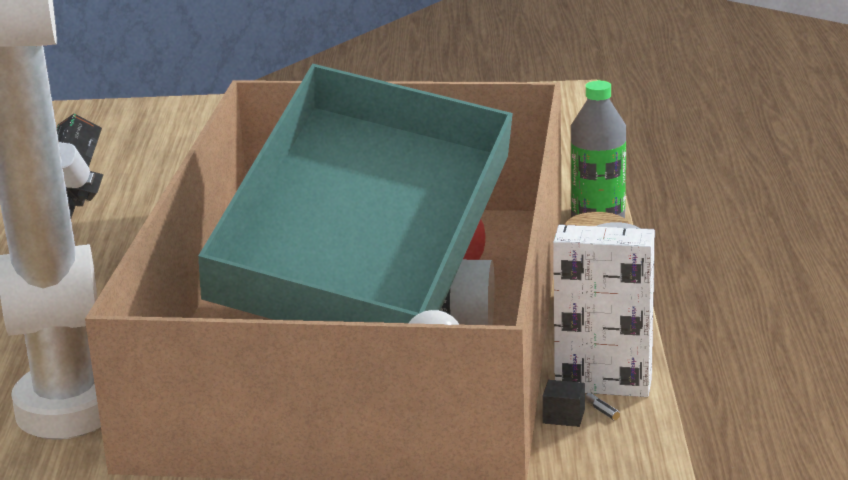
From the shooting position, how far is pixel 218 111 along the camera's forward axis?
6.608ft

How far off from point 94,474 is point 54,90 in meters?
2.885

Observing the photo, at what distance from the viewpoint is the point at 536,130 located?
2075 millimetres

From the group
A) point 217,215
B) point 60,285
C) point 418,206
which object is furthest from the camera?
point 217,215

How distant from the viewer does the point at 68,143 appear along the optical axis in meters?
1.911

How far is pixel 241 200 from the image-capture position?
1768 millimetres

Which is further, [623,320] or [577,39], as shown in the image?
[577,39]

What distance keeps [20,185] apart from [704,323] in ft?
7.282

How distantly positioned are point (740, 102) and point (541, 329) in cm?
299.4

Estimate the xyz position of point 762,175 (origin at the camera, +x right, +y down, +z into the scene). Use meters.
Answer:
(0.829, -0.158, 4.217)

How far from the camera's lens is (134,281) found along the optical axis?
5.573ft

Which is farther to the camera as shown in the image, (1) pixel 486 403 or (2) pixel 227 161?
(2) pixel 227 161

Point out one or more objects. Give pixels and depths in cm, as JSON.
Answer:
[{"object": "bottle", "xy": [598, 154], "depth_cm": 203.3}, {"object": "block", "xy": [563, 403], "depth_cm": 167.7}]

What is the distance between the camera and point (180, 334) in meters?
1.566

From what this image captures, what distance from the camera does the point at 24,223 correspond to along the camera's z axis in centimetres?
160.3

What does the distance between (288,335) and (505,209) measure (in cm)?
63.0

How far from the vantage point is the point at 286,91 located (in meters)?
2.094

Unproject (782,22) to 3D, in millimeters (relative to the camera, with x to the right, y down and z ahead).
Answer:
(1084, -657, 5202)
